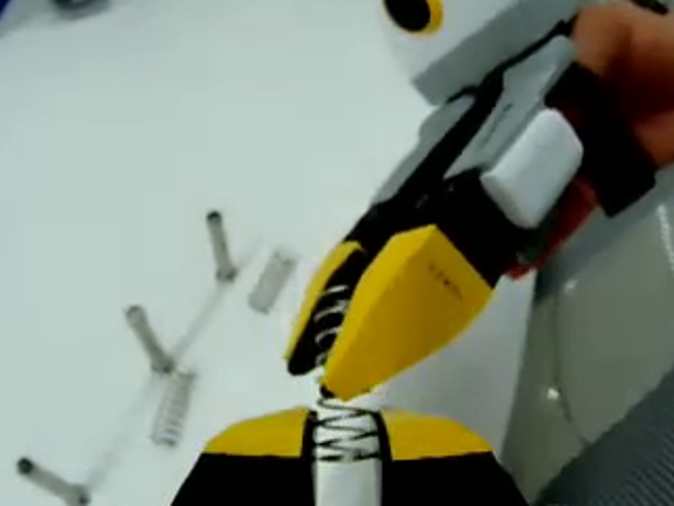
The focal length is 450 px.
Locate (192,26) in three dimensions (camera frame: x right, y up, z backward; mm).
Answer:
(-270, 413, -716)

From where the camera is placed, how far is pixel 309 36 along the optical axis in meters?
0.669

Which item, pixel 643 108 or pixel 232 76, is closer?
pixel 643 108

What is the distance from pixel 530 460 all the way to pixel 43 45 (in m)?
1.021

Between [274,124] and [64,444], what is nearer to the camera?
[64,444]

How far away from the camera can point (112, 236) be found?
341 mm

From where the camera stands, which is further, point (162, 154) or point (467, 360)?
point (162, 154)

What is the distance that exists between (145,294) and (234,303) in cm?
6.7

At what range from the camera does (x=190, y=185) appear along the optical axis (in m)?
0.390

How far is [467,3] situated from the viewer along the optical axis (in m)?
0.136

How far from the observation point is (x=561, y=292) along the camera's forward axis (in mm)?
328

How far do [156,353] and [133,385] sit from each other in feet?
0.105

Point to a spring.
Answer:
(339, 418)

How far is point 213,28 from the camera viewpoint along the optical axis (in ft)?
2.293

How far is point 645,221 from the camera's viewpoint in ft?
0.849

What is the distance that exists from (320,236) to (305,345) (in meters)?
0.220

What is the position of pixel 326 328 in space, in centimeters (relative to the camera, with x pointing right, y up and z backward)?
(-0.3, -2.3, -13.6)

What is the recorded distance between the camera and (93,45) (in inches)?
26.32
